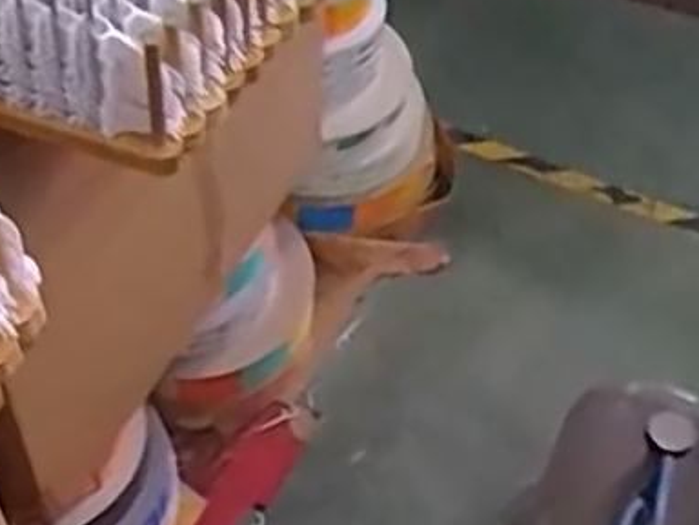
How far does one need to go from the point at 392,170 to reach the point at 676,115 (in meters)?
0.555

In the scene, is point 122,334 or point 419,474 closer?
point 122,334

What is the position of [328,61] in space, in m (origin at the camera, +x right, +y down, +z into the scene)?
(-0.031, -0.296, 1.622)

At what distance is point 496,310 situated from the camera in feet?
6.081

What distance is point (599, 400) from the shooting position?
1.417m

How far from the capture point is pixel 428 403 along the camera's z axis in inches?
61.14

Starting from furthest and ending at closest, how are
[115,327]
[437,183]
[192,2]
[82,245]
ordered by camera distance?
[437,183] > [115,327] > [82,245] > [192,2]

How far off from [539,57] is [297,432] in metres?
0.756

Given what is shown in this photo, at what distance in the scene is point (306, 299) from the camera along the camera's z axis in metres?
1.639

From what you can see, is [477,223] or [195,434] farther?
[477,223]

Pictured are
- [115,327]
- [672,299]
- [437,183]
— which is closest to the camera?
[115,327]

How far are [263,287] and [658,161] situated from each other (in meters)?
0.834

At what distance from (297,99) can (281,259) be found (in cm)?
22.9

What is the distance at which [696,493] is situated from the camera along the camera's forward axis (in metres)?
1.294

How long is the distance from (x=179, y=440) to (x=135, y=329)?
37.9 cm

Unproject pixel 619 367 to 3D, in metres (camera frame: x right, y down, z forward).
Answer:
(0.359, 0.137, 1.527)

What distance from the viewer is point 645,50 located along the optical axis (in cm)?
189.2

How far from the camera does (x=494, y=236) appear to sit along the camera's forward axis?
188.1 cm

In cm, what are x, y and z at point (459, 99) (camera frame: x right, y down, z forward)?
(18.8, -28.0, 191.1)

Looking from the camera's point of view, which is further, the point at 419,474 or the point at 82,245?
the point at 419,474

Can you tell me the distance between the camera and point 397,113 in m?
1.715

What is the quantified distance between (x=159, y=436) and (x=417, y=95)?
0.669 metres

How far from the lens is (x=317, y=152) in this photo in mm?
1646
